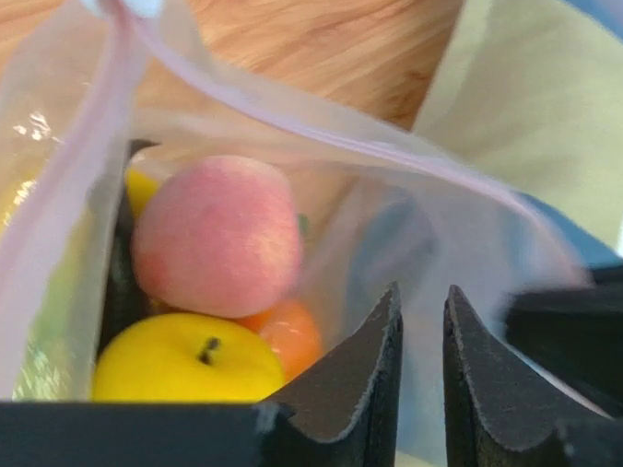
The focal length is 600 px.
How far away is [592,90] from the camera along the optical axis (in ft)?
1.25

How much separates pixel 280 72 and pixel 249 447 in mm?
431

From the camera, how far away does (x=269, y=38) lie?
17.56 inches

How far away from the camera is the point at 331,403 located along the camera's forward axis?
8.0 centimetres

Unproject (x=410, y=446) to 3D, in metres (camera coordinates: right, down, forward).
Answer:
(0.047, 0.100, 0.278)

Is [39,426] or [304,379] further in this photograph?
[304,379]

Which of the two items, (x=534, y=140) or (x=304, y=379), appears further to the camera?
(x=534, y=140)

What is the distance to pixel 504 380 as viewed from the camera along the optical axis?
0.09 meters

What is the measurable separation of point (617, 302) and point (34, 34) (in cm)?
35.5

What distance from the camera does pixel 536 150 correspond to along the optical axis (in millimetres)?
354

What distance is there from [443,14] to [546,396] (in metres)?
0.52

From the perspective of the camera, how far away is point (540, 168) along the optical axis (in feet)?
1.14

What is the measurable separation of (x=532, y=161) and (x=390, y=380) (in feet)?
0.95

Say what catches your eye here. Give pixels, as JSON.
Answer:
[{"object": "pink fruit", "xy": [217, 233]}, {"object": "yellow round fruit", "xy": [186, 363]}]

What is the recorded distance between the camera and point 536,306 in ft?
0.40

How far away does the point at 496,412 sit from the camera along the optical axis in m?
0.07

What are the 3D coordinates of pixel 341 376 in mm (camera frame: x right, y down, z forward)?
(5, 22, 91)

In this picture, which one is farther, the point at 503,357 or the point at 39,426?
the point at 503,357
